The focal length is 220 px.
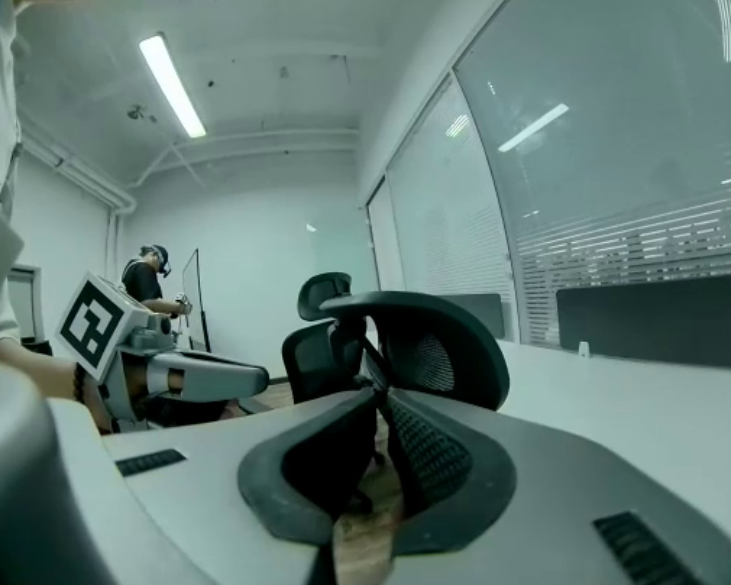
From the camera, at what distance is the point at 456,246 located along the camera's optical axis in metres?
1.305

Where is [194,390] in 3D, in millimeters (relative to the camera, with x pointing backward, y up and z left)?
(-128, -70, 121)

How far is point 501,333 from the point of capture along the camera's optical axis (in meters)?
1.002

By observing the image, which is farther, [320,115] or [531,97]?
[320,115]

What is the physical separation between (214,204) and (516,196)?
3.673m

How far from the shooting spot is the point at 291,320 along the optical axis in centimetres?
296.9

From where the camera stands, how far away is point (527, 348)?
2.761 ft

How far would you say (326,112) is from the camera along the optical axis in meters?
2.495

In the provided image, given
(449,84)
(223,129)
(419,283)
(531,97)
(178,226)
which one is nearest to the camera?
(531,97)

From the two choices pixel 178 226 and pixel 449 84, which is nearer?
pixel 449 84

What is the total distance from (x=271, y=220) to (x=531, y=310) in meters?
3.218

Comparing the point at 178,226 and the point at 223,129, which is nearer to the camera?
the point at 223,129

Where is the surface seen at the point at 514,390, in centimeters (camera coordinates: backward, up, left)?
(-56.2, -30.8, -45.3)

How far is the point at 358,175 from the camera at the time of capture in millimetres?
3116

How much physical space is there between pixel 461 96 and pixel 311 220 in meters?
2.524

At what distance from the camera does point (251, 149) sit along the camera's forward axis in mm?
2677

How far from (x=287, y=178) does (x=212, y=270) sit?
1749 millimetres

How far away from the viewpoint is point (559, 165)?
0.578 m

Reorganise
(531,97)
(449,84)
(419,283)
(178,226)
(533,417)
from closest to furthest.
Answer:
(533,417), (531,97), (449,84), (419,283), (178,226)

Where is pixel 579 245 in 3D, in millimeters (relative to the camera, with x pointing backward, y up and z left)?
(-580, 163, -777)

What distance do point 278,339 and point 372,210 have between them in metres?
2.209

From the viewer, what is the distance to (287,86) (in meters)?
1.939

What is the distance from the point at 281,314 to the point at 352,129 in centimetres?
288.5
